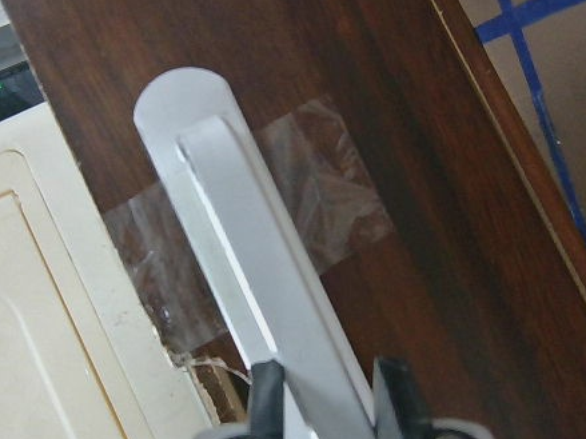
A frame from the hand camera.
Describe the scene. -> A long white handle with a rounded end lies over a dark brown wooden surface, with clear tape beneath it. Dark gripper fingers reach in at the bottom edge. A cream-coloured panel is on the left, and blue strips cross a tan surface at the upper right.
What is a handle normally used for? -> Gripping to pull or open something
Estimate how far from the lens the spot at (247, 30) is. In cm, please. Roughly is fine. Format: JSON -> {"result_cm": 18}
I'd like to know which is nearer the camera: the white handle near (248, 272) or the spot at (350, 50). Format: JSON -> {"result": "white handle near (248, 272)"}
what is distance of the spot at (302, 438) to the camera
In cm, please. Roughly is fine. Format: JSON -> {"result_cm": 15}
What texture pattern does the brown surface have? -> Woodgrain
